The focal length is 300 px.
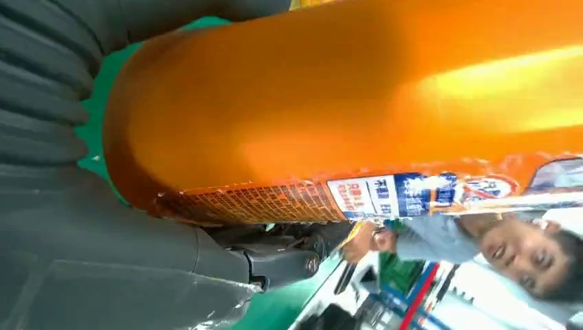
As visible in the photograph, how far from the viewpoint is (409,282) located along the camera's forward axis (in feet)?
7.67

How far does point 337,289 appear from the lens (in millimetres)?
905

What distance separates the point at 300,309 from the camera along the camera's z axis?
29.53 inches

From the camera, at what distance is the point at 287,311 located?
0.70 meters

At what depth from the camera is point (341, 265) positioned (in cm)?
84.8

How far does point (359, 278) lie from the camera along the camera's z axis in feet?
3.44

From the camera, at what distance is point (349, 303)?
106.4 cm
